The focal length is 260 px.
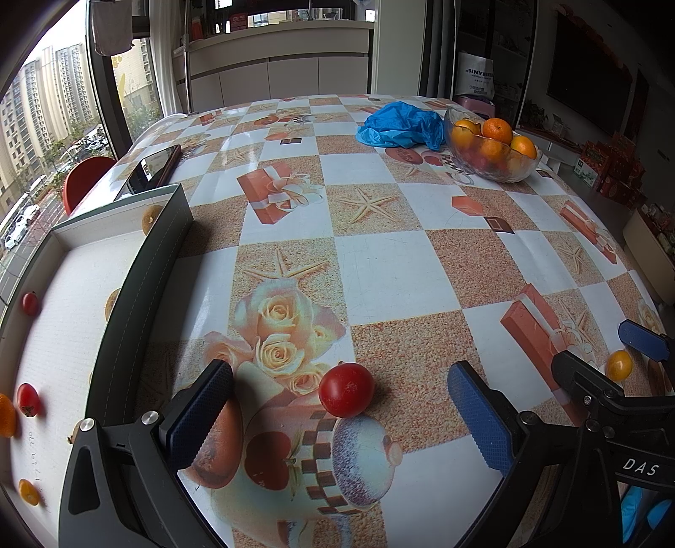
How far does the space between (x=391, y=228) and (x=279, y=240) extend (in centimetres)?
7.7

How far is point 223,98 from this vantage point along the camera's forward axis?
1.118m

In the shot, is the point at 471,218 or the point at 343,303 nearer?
the point at 343,303

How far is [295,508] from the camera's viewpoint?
77 millimetres

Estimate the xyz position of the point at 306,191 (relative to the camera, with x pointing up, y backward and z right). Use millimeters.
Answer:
(80, -205, -28)

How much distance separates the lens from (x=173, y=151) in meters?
0.277

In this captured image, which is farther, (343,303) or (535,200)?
(535,200)

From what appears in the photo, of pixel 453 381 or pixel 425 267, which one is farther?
pixel 425 267

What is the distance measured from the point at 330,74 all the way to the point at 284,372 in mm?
1622

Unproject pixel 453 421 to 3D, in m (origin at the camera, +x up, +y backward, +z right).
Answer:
(-0.061, -0.099, 0.051)

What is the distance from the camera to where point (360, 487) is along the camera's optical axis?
83 mm

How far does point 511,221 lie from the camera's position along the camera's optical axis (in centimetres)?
19.2

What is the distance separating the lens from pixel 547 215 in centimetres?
20.6

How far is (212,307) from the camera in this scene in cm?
13.5

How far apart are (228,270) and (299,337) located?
0.215 feet

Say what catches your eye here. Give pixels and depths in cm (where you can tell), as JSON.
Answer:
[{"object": "red tomato", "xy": [346, 390], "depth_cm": 9.4}, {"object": "glass bowl", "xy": [491, 162]}, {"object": "tabletop", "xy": [392, 269], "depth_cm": 15.3}]

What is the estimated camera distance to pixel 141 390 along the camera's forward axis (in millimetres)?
102

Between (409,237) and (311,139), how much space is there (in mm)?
204
